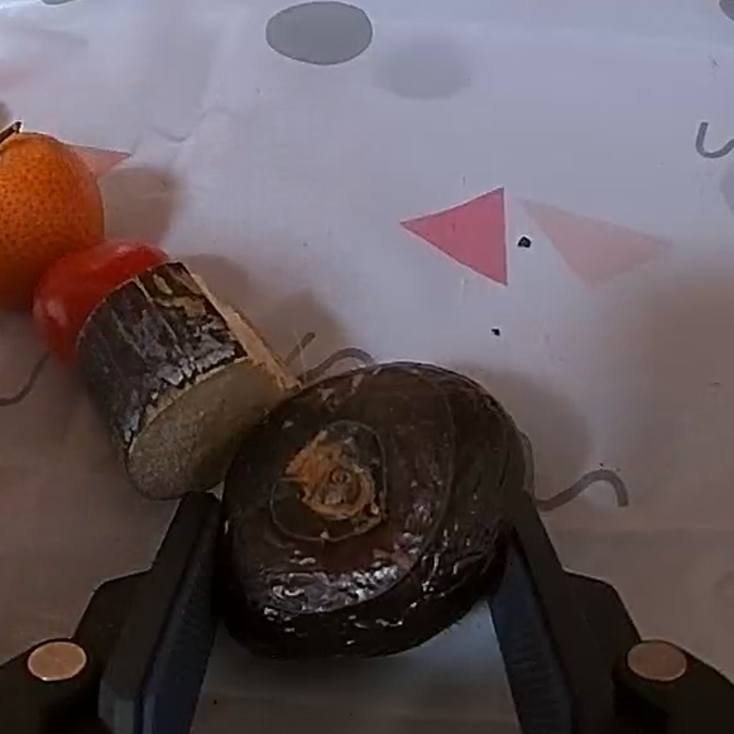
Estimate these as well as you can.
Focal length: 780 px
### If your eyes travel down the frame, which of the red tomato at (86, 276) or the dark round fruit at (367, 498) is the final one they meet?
the dark round fruit

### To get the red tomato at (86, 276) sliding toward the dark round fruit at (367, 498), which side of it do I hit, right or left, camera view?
left

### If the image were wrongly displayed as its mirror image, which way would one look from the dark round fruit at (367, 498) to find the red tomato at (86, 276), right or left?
right

